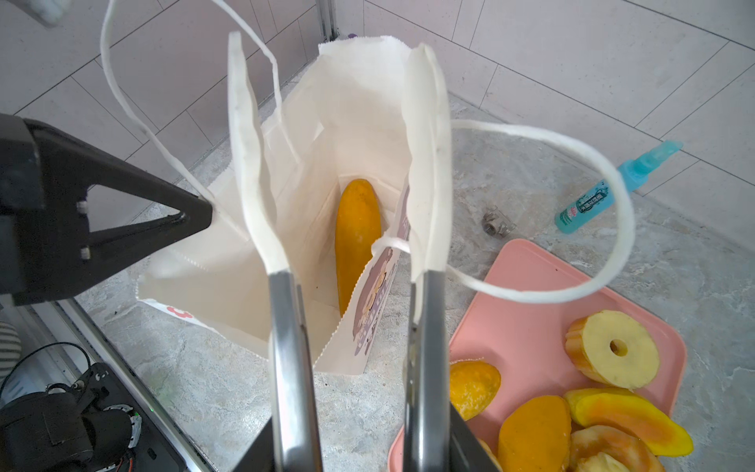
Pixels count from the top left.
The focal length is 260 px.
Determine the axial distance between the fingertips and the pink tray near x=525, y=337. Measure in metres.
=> 0.23
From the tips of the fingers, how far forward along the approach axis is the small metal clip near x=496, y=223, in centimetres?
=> 34
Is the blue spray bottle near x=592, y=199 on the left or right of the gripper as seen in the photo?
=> right
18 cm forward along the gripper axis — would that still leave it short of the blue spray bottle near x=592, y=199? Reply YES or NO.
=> YES
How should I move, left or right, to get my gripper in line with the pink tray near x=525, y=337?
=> right
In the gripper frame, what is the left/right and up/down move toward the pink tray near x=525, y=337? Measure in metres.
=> right by 0.24 and down by 0.19
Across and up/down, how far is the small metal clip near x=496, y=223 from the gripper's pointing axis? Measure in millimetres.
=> right by 218 and down by 61
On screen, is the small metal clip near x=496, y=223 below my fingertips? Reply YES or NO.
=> NO
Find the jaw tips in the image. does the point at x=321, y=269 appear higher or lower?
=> higher
